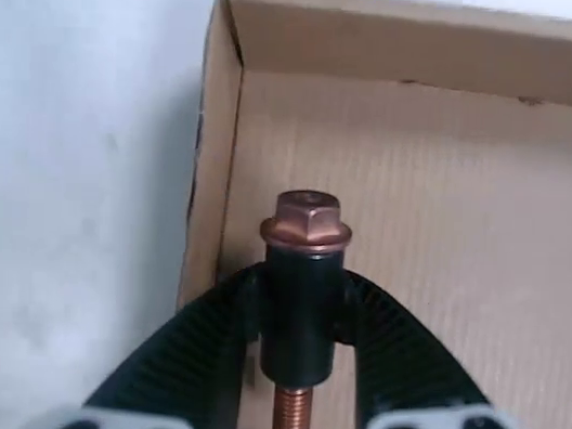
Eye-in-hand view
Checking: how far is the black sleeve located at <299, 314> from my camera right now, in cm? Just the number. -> 11.8
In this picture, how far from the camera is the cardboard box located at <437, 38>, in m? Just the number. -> 0.109
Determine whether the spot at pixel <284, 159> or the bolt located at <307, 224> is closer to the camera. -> bolt located at <307, 224>
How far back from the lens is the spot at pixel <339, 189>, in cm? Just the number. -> 14.5
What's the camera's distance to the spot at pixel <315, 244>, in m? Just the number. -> 0.114
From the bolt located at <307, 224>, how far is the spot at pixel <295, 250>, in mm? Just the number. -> 7
